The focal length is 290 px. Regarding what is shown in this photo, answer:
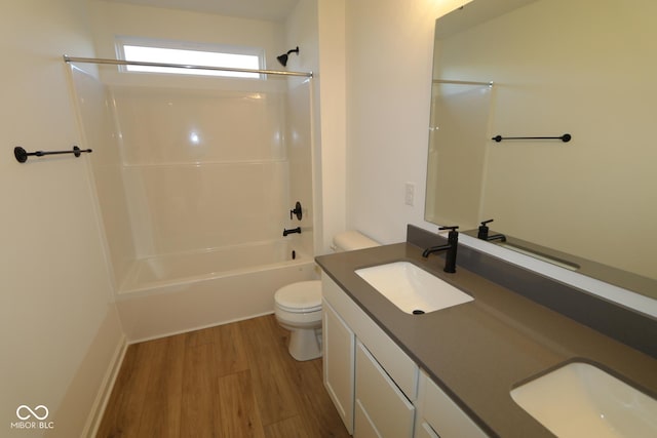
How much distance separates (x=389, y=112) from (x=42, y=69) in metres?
1.81

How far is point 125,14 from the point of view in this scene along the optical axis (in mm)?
2434

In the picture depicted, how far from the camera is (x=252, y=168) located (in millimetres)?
3082

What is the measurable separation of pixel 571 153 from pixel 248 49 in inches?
115

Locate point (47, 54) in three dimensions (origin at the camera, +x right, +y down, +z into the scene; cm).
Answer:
(-147, -86, 153)

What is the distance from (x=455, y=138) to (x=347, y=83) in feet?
3.59

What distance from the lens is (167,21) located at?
2553mm

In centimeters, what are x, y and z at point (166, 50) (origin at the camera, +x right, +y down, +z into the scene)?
(-149, -155, 270)

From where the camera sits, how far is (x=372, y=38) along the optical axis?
1765 millimetres

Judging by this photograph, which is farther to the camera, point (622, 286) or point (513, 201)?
point (513, 201)

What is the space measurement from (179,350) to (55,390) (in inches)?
34.4

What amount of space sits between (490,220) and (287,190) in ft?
7.68

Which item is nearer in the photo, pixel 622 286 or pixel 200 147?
pixel 622 286

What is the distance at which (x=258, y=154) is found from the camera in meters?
3.09

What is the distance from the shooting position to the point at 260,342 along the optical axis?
2.16 meters

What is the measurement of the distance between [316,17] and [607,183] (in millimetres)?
1986

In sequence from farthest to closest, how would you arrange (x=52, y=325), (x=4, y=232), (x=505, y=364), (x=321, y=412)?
(x=321, y=412) → (x=52, y=325) → (x=4, y=232) → (x=505, y=364)

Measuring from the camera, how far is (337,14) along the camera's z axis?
2.03 m

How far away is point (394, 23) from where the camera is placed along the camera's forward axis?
1567 millimetres

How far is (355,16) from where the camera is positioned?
1.91 meters

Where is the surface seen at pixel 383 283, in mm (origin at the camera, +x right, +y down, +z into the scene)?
(260, 307, 1388)

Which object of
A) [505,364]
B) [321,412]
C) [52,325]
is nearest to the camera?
[505,364]

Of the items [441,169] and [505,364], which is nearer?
[505,364]
